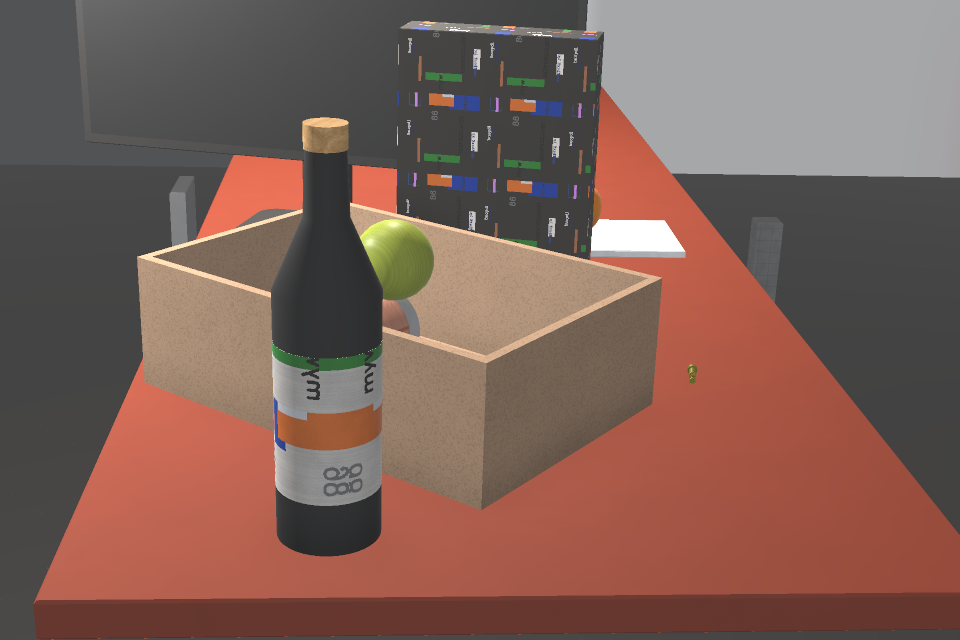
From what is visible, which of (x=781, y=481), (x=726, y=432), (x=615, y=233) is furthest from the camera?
(x=615, y=233)

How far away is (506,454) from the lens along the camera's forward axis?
1039 millimetres

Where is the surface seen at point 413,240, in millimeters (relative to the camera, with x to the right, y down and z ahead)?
(-59, -71, 1209)

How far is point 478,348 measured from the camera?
1.319m

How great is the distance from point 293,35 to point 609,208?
0.504 metres

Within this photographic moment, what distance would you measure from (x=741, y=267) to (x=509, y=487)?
0.658 meters

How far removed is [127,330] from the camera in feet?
13.049

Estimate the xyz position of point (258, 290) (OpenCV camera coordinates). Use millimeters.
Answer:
(-182, -24, 1120)

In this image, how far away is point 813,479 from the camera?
3.587ft

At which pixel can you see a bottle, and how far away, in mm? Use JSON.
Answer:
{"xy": [327, 365], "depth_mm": 907}

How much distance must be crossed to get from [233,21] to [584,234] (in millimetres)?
542

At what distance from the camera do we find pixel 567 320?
1076 mm

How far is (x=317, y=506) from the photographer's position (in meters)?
0.943

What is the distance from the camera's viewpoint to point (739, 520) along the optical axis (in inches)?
40.36

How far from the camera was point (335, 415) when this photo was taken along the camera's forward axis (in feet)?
3.019

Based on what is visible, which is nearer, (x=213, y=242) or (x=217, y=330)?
(x=217, y=330)

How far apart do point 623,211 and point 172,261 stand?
777 millimetres

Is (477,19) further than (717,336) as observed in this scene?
Yes
